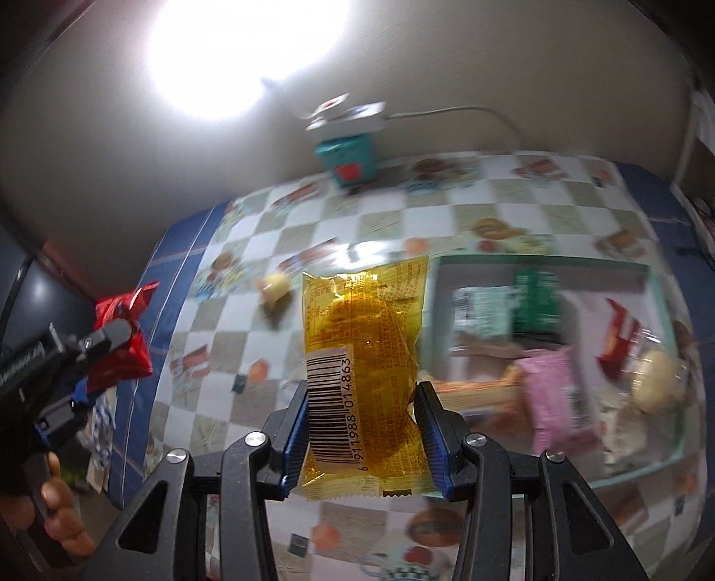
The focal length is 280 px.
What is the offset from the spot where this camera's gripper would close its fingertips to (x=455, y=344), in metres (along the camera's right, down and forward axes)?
(0.089, -0.008, 0.124)

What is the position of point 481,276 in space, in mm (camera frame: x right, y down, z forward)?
(128, -41, 273)

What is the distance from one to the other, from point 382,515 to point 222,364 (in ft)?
0.867

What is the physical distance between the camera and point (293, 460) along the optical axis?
73 mm

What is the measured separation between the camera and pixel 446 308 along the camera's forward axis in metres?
0.272

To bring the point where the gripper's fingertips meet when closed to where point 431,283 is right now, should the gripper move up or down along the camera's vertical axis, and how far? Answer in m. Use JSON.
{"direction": "up", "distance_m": 0.070}

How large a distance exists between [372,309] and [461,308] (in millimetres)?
165

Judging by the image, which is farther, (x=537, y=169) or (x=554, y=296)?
(x=537, y=169)

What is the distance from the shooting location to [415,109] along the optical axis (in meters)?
0.343

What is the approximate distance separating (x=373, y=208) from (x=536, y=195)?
0.245 meters

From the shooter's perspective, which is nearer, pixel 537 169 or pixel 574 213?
pixel 574 213

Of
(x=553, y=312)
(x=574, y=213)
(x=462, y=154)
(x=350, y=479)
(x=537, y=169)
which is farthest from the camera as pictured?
(x=462, y=154)

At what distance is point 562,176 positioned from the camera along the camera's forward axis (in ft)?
1.028

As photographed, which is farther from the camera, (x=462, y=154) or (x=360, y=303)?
(x=462, y=154)

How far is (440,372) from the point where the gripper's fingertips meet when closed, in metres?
0.137

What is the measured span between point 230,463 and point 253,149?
0.541 m

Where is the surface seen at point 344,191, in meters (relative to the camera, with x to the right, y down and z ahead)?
(-0.029, -0.205, 0.424)

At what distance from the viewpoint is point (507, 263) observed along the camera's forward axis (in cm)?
26.0

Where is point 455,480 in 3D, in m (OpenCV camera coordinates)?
(0.025, 0.044, 0.061)

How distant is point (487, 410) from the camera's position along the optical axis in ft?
0.579

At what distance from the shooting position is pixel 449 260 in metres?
0.274

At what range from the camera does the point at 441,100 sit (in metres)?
0.322

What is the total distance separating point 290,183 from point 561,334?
51.0 cm

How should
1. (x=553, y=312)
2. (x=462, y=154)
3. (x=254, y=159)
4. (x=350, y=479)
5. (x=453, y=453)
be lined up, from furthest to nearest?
(x=254, y=159), (x=462, y=154), (x=553, y=312), (x=350, y=479), (x=453, y=453)

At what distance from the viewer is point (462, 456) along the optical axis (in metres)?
0.068

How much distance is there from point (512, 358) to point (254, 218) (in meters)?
0.473

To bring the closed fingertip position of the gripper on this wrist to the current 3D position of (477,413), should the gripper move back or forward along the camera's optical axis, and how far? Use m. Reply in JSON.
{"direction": "forward", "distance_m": 0.047}
